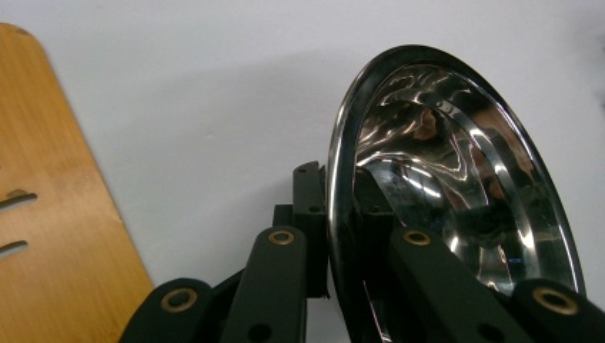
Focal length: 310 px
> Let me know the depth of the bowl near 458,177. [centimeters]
I'd say 16.7 cm.
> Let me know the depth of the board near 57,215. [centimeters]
I'd say 11.5 cm.
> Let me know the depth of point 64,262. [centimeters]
I'd say 11.2 cm.
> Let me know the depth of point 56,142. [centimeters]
I'd say 12.1 cm.
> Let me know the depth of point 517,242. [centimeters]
I'd say 15.2 cm.
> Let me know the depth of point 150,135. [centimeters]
I'd say 13.9 cm.
